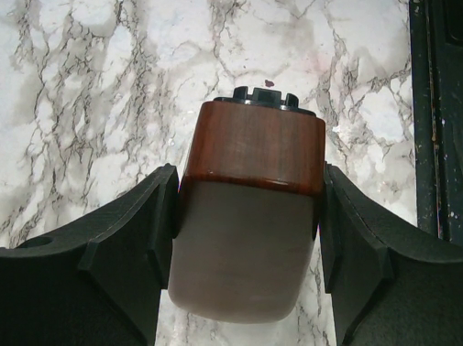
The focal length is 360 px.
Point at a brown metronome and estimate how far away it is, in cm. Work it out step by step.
Pixel: (248, 206)
Edges: (181, 193), (317, 218)
Span in pixels = √((317 - 181)² + (218 - 193)²) = 138 px
Real span ≈ 4.2 cm
Depth = focal length · real span / span in pixels = 360 · 4.2 / 138 = 11.0 cm
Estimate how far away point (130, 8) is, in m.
0.375
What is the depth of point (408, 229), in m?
0.084
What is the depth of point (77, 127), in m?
0.314
